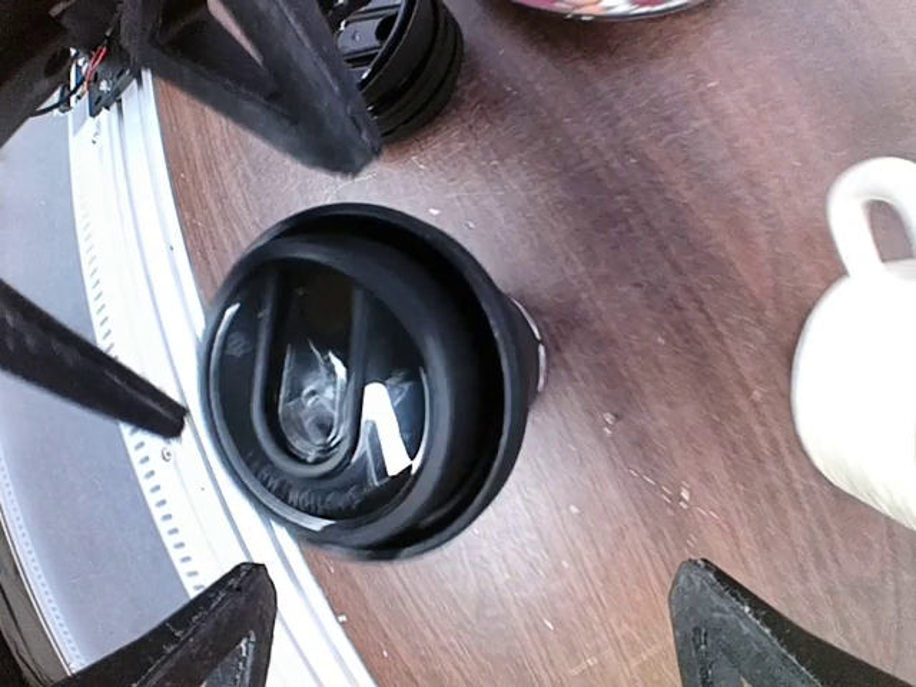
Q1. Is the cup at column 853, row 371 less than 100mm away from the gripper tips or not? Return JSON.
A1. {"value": false}

